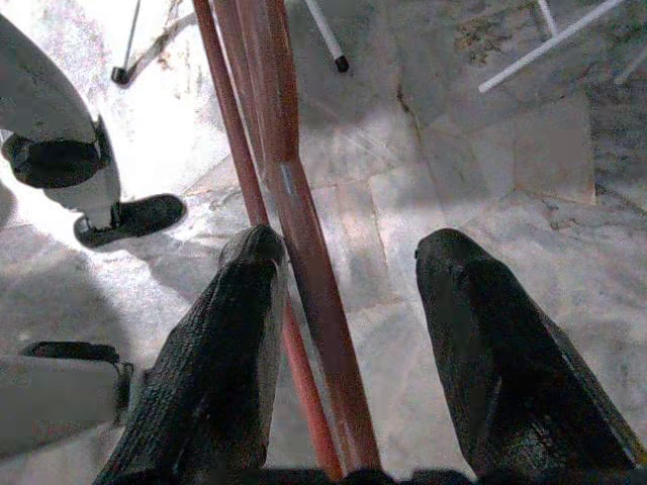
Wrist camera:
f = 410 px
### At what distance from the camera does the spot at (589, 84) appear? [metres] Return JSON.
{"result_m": 1.023}

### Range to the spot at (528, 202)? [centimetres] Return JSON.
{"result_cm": 89.2}

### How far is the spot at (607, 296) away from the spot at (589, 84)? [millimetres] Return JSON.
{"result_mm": 543}

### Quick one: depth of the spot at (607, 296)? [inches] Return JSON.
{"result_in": 33.6}

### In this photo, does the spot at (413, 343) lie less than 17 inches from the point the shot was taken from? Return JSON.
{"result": false}

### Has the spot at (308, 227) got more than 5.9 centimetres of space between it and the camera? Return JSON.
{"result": true}

